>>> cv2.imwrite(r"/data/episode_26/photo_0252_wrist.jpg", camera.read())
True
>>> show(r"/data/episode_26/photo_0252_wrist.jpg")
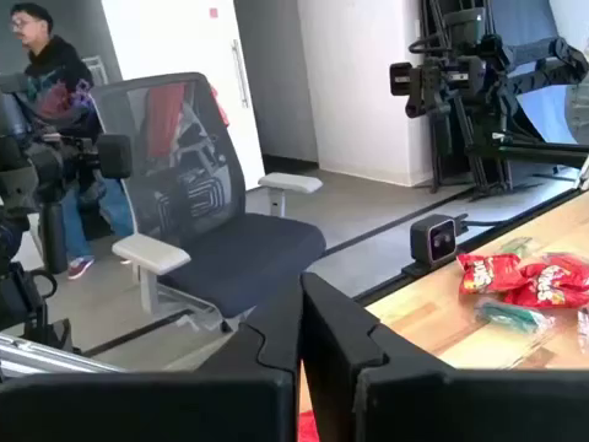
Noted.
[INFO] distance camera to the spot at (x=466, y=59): 0.74 metres
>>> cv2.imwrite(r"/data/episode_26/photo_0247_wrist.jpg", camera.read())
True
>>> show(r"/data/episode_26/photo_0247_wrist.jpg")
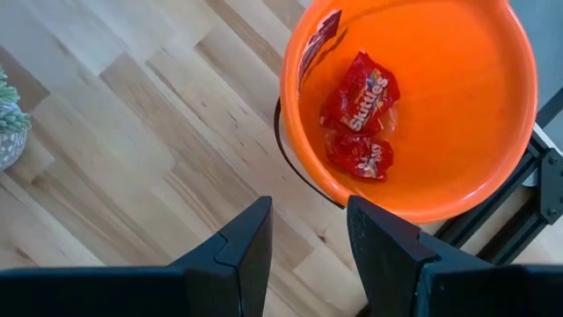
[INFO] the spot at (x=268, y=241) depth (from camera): 0.09 metres
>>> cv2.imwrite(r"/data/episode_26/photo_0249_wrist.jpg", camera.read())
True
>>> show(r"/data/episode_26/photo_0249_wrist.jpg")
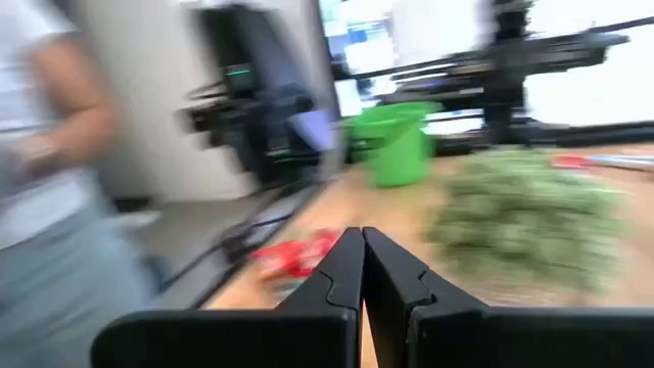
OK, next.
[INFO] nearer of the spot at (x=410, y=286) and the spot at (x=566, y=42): The spot at (x=410, y=286)
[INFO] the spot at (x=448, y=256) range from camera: 0.27 metres
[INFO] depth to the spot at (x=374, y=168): 0.61 metres
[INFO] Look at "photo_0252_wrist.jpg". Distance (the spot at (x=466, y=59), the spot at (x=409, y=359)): 0.81 metres
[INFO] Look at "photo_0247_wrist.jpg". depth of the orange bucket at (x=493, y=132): 0.20 metres
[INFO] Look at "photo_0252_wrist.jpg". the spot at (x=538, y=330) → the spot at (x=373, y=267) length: 1.79 metres
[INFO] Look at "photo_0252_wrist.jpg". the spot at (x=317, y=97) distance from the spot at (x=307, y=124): 0.29 metres
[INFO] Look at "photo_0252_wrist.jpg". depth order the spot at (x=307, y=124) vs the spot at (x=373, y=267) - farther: The spot at (x=307, y=124)
